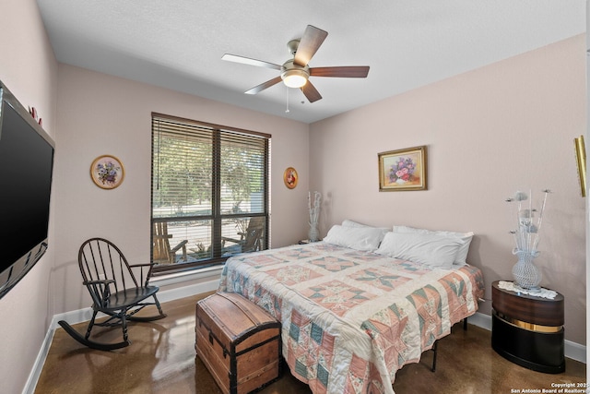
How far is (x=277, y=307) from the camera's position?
74.6 inches

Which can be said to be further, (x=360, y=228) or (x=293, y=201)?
(x=293, y=201)

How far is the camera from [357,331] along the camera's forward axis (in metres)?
1.41

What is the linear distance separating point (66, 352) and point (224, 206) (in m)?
2.22

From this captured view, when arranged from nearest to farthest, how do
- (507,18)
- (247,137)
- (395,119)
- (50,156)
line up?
(50,156), (507,18), (395,119), (247,137)

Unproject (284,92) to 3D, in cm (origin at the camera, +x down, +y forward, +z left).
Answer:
(-138, 332, 14)

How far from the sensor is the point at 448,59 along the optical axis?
2.52 metres

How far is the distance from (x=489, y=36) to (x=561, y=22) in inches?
18.6

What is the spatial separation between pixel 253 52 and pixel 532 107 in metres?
2.70

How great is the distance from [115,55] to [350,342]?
10.5 ft

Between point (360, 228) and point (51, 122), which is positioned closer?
point (51, 122)

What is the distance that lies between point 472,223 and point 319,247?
178 centimetres

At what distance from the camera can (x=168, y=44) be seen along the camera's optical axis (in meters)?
2.29

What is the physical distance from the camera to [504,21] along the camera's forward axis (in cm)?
198

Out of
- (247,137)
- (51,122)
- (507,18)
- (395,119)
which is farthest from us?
(247,137)

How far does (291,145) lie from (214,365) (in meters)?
3.50

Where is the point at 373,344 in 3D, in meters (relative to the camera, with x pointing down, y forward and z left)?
(0.82, 1.39, -0.44)

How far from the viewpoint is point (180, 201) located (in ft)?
11.1

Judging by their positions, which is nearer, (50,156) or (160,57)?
(50,156)

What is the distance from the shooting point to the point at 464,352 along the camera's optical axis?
86.1 inches

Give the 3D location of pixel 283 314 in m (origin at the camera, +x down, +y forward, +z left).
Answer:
(0.86, 1.83, 0.08)

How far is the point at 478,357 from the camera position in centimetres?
212

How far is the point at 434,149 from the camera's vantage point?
10.0ft
